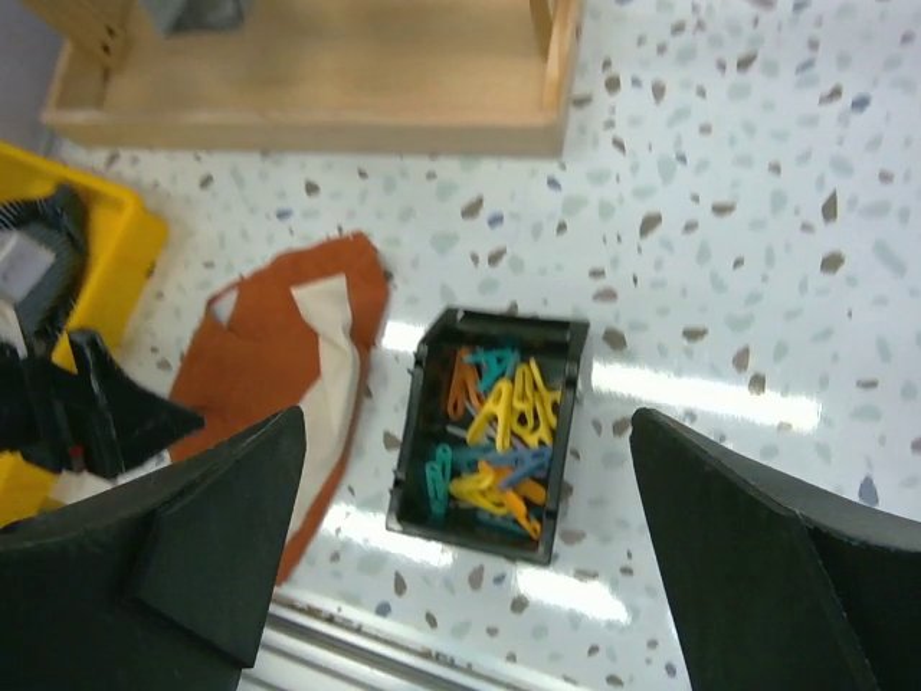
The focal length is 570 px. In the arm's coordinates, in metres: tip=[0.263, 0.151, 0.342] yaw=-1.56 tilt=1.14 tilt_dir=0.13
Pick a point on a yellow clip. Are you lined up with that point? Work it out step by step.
Yellow clip: at (497, 406)
Spot straight below the gripper: (578, 472)
Offset right in the picture ~ -0.057 m
Offset up in the picture ~ 0.051 m
Picture right, in the arm's axes = (cos(yaw), sin(yaw)) = (cos(-1.56), sin(-1.56)) = (0.011, -1.000)
Picture up, in the arm's axes = (-sin(yaw), cos(yaw)) = (1.000, 0.011)
Move = offset right * picture right + offset up * picture up = -0.057 * (0.011, -1.000) + 0.051 * (1.000, 0.011) = (0.050, 0.058) m
Target = tip + move = (0.263, 0.151) + (0.050, 0.058) = (0.313, 0.209) m
Distance to move = sqrt(0.050**2 + 0.058**2) = 0.077 m
Lined up (within 0.02 m)? 0.077 >= 0.02, so no
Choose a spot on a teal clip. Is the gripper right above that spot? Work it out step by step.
Teal clip: at (436, 468)
Spot straight below the gripper: (578, 472)
Offset right in the picture ~ -0.106 m
Offset up in the picture ~ 0.003 m
Picture right, in the arm's axes = (cos(yaw), sin(yaw)) = (cos(-1.56), sin(-1.56)) = (0.011, -1.000)
Picture up, in the arm's axes = (-sin(yaw), cos(yaw)) = (1.000, 0.011)
Move = offset right * picture right + offset up * picture up = -0.106 * (0.011, -1.000) + 0.003 * (1.000, 0.011) = (0.002, 0.106) m
Target = tip + move = (0.263, 0.151) + (0.002, 0.106) = (0.265, 0.257) m
Distance to move = sqrt(0.002**2 + 0.106**2) = 0.106 m
Lined up (within 0.02 m)? 0.106 >= 0.02, so no
